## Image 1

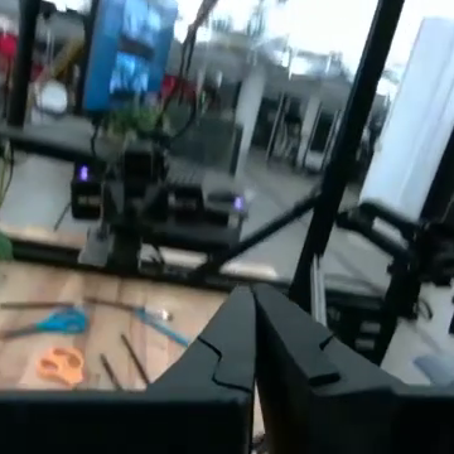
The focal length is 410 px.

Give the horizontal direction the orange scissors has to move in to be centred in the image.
right
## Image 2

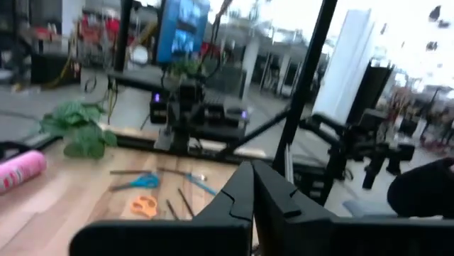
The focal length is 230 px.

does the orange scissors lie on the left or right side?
left
